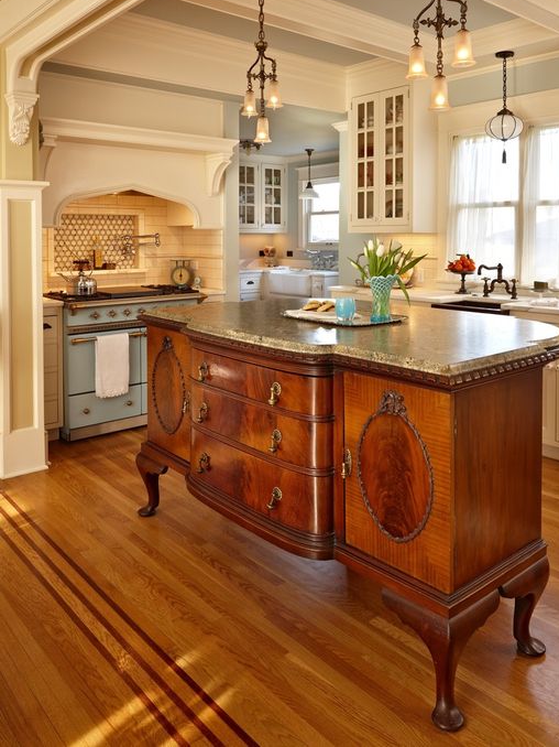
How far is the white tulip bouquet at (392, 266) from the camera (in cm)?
286.3
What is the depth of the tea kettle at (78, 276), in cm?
510.9
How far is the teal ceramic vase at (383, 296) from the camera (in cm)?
287.5
